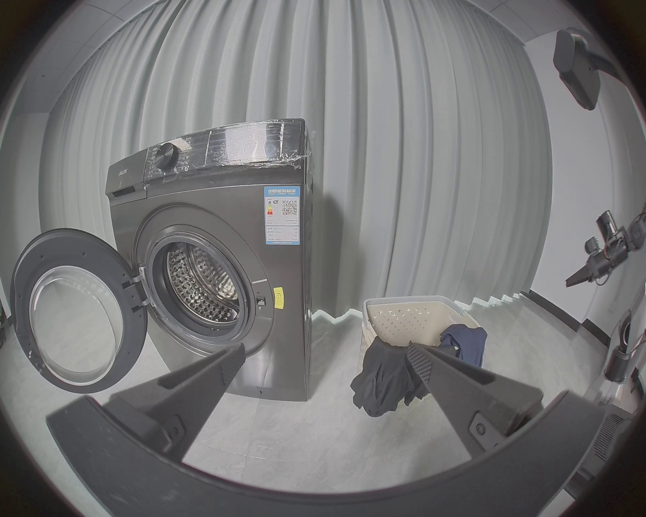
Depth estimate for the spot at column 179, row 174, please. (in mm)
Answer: 275 mm
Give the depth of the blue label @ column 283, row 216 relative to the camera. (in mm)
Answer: 317 mm
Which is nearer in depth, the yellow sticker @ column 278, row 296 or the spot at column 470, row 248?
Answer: The yellow sticker @ column 278, row 296
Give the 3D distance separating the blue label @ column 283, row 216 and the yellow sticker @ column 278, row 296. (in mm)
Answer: 172 mm
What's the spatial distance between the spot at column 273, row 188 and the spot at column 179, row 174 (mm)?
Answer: 212 mm
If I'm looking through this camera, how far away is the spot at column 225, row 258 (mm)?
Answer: 352 mm
